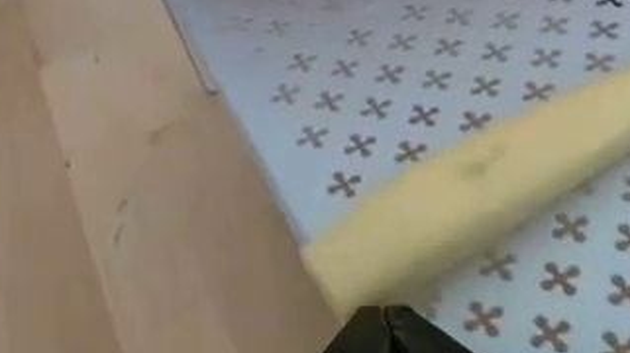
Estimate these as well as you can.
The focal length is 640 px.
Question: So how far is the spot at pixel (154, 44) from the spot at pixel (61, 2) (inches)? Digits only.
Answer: 3.8

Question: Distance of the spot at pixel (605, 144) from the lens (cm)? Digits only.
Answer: 11.9

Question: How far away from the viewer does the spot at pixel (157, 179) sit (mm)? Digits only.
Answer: 330

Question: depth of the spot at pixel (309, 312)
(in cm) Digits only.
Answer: 26.7

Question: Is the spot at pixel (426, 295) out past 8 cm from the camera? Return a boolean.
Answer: True

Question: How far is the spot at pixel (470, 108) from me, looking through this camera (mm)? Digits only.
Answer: 139

